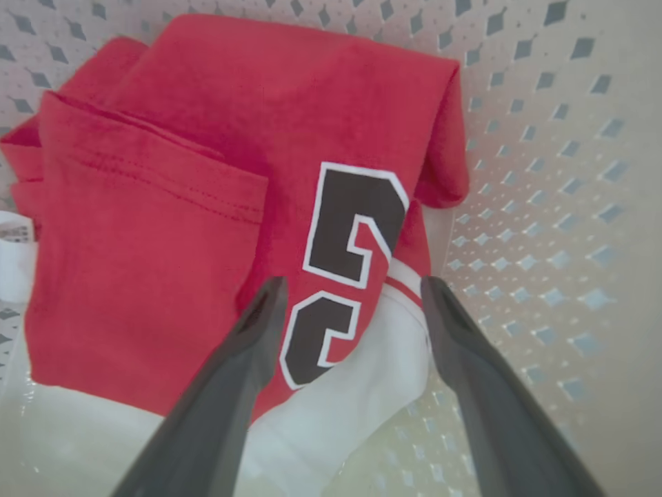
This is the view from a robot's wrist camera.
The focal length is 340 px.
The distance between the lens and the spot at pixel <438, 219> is 15.6 cm.
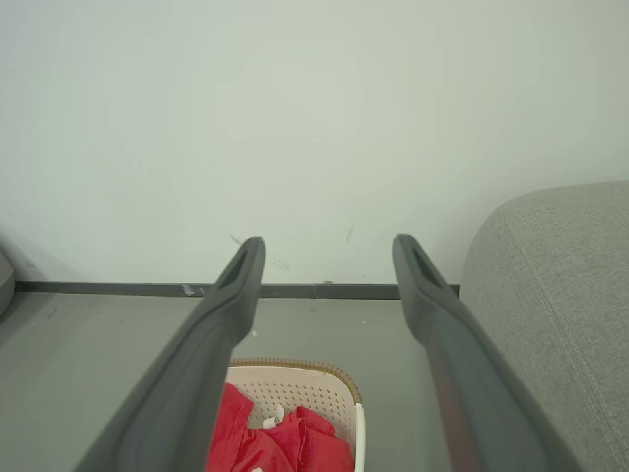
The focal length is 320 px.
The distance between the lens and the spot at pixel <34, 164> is 72.2 cm.
